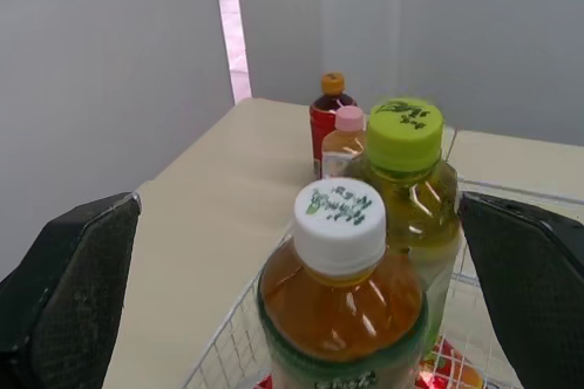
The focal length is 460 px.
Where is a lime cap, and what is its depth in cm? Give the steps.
Location: (405, 127)
Edge pixels: (367, 134), (441, 134)
Apparent size = 441 - 367 = 74 px
Real size ≈ 2.9 cm
Distance = focal length · real size / apparent size = 460 · 2.9 / 74 = 18.0 cm
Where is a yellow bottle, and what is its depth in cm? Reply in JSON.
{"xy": [402, 164], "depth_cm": 19.0}
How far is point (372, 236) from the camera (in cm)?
14.4
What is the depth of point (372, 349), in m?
0.154
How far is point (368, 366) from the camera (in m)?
0.155
